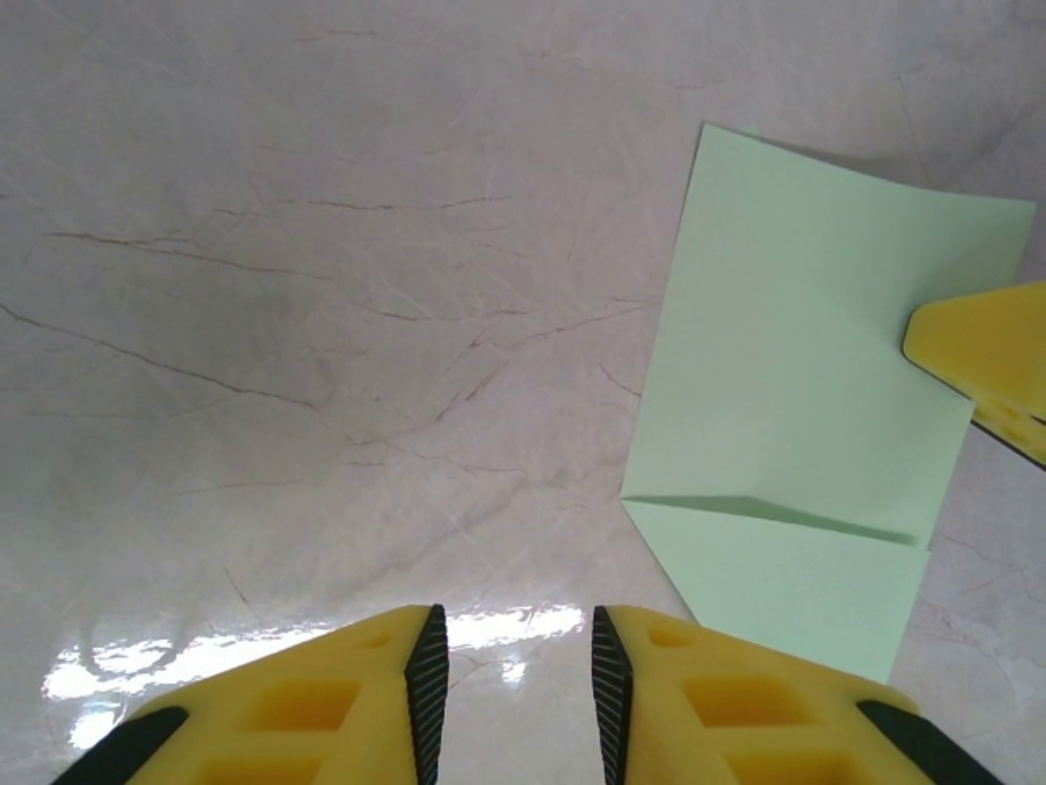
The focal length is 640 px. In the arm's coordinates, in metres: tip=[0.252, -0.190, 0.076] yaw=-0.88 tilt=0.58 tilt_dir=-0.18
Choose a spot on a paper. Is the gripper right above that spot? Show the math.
Paper: pixel (790, 424)
Where the gripper would land: (398, 527)
Error right in the picture ≈ 0.122 m
Error up in the picture ≈ 0.016 m
Picture right, in the arm's axes = (cos(yaw), sin(yaw)) = (cos(-0.88), sin(-0.88)) = (0.637, -0.771)
Picture up, in the arm's axes = (-sin(yaw), cos(yaw)) = (0.771, 0.637)
Move = error right × picture right + error up × picture up = 0.122 × (0.637, -0.771) + 0.016 × (0.771, 0.637) = (0.090, -0.084) m
Goal = tip + move = (0.252, -0.190) + (0.090, -0.084) = (0.342, -0.274) m
Distance to move = √(0.090² + (-0.084)²) = 0.123 m
Lined up (within 0.02 m)? 0.123 ≥ 0.02, so no
